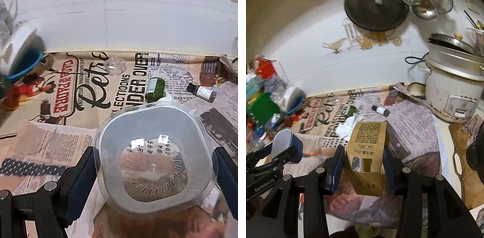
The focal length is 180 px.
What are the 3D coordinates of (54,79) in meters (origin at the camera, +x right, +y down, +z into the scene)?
(-0.199, -0.114, 0.521)

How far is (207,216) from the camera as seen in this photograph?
0.231m

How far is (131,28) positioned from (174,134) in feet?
1.534

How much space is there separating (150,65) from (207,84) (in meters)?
0.181

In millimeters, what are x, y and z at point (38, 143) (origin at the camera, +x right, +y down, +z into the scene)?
(-173, 55, 362)

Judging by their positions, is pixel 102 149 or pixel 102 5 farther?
pixel 102 5

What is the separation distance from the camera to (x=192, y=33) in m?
0.461

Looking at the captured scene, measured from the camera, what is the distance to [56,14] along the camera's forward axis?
1.583ft

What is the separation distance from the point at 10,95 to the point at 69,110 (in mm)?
210

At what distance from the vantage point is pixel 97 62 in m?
0.554

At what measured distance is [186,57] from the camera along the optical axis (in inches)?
19.79

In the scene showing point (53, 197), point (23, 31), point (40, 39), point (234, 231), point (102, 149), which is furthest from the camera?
point (40, 39)

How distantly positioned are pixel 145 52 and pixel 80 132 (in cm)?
31.2

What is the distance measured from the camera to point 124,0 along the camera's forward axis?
16.85 inches

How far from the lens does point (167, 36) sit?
48.6cm

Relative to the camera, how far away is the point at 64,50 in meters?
0.567

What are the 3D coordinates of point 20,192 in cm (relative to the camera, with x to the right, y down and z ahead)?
(-19.0, 13.7, 28.7)

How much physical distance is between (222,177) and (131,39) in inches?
20.06

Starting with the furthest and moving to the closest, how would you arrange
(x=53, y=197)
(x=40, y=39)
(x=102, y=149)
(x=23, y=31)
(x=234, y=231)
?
(x=40, y=39) > (x=23, y=31) > (x=234, y=231) > (x=102, y=149) > (x=53, y=197)

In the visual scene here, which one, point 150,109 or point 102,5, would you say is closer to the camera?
point 150,109

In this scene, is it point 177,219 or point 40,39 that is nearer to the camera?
point 177,219

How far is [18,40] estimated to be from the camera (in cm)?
41.3

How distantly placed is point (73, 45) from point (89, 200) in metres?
0.474
